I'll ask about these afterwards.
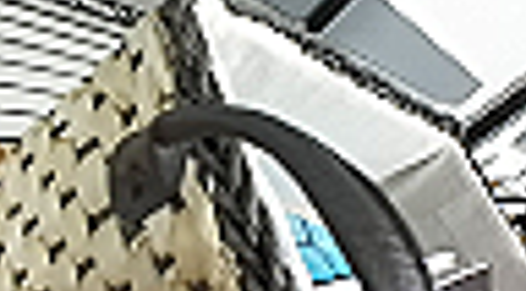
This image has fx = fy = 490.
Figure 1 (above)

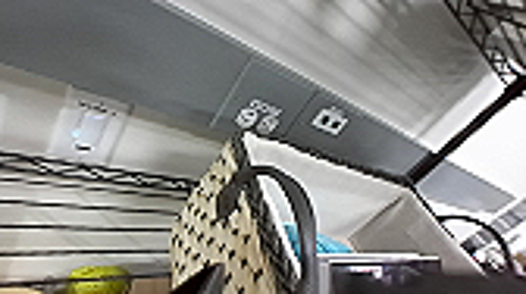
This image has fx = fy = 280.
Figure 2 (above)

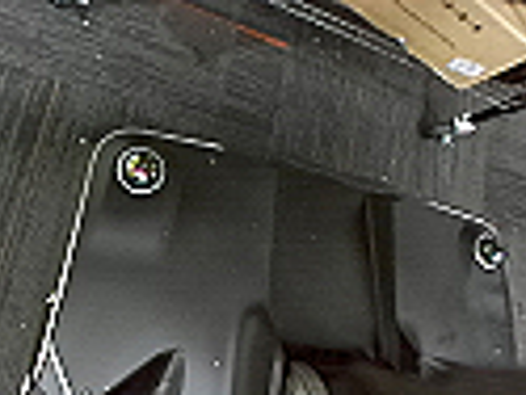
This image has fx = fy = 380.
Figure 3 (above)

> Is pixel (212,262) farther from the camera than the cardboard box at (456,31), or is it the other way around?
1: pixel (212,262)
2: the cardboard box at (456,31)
2: the cardboard box at (456,31)
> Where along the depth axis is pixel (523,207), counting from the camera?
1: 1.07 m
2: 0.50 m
1: 1.07 m
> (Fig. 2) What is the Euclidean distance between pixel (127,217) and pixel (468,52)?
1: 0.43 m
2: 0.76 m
2: 0.76 m
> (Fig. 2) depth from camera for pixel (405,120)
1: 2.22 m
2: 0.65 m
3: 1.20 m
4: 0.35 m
2: 0.65 m
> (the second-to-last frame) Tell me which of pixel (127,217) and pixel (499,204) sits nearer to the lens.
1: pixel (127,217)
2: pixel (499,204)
1: pixel (127,217)
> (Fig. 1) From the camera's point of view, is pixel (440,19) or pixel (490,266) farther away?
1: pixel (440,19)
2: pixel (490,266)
1: pixel (440,19)
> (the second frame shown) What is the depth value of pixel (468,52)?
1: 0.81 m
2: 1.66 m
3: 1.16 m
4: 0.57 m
4: 0.57 m
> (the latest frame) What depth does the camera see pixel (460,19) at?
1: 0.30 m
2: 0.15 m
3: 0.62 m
3: 0.62 m
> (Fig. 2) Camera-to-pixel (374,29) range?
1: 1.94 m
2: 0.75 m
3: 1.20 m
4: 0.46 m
4: 0.46 m
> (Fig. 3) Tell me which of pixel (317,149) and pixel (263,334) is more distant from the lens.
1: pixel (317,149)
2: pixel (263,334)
1: pixel (317,149)
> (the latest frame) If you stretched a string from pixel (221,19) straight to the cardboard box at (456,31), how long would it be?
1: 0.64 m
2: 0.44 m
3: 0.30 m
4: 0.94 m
2: 0.44 m
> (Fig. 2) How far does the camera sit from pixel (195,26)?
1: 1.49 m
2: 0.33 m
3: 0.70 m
2: 0.33 m
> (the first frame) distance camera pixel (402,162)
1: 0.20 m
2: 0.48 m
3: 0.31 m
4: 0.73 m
2: 0.48 m
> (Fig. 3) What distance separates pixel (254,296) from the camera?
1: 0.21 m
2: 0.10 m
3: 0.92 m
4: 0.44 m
4: 0.44 m
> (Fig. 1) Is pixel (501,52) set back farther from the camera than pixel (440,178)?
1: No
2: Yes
2: Yes
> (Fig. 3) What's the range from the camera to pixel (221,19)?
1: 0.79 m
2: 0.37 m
1: 0.79 m
